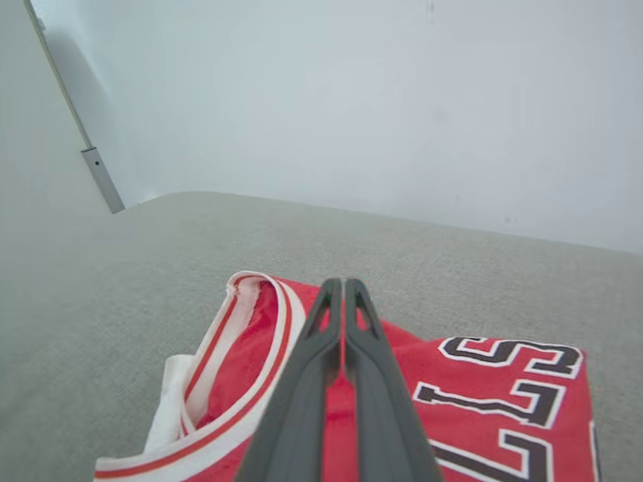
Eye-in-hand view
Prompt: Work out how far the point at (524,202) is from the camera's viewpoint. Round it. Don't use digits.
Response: fifty-five centimetres

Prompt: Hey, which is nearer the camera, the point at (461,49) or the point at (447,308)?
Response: the point at (447,308)

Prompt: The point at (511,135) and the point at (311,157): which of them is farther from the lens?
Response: the point at (311,157)

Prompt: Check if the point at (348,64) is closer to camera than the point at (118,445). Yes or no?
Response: no

